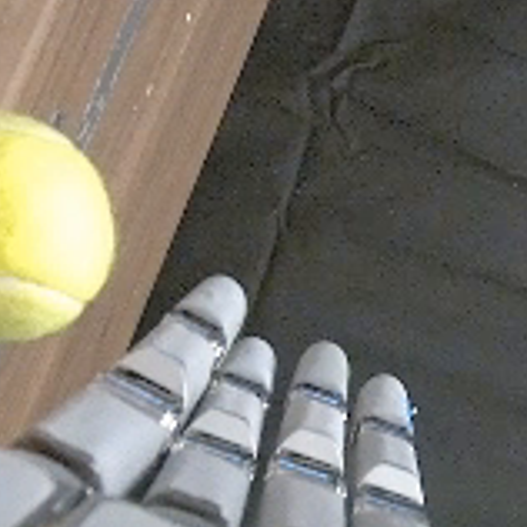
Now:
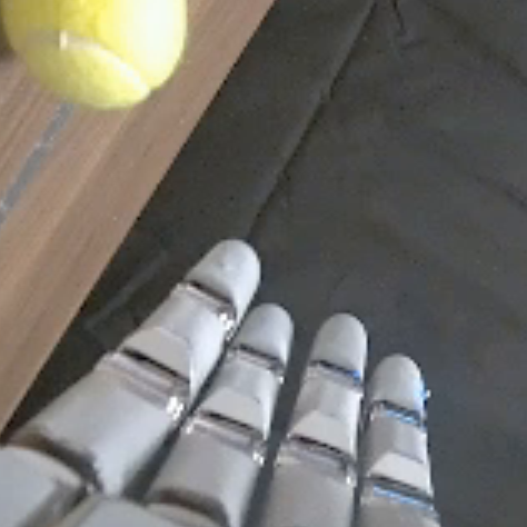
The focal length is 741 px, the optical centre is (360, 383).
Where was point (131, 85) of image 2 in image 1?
[60, 308]
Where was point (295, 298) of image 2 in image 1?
hidden
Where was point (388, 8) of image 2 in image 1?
[327, 124]
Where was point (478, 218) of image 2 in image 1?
[463, 310]
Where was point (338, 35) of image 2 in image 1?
[281, 162]
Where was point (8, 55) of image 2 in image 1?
out of view
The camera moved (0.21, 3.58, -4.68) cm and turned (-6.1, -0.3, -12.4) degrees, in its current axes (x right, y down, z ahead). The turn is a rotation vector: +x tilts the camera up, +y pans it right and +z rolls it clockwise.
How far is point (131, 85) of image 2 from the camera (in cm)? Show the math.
Match in image 1: (60, 308)
Lens distortion: small, but non-square pixels can throw off triangulation
Depth by eye ≈ 27.1 cm
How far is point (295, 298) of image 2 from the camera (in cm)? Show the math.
Match in image 1: hidden, so can't triangulate
Depth by eye ≈ 65.9 cm
